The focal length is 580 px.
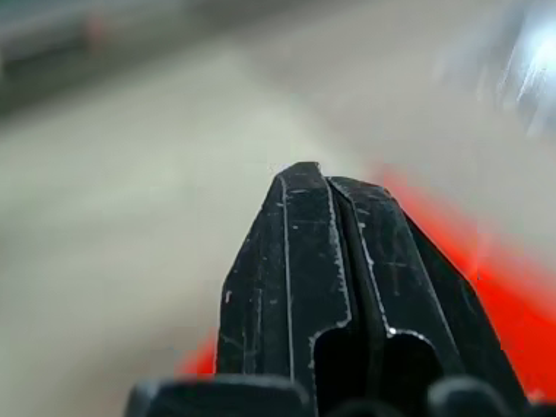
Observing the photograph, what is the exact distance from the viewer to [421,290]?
2.65 inches

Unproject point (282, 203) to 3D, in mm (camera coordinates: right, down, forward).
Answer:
(1, -1, 79)

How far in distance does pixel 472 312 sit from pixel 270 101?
311 millimetres

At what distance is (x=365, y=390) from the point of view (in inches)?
2.57

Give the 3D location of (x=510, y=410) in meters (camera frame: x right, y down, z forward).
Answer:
(0.021, 0.018, 0.054)

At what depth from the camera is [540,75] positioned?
338 mm

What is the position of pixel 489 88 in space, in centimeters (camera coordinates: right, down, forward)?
(13.7, -7.8, 36.7)

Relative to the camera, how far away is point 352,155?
330 mm

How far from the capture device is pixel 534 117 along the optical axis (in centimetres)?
34.4

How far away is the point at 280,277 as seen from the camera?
2.69 inches

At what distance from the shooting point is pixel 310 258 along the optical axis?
7.0 cm

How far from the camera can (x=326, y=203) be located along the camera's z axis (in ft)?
0.256

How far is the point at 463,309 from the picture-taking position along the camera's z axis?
6.7 cm
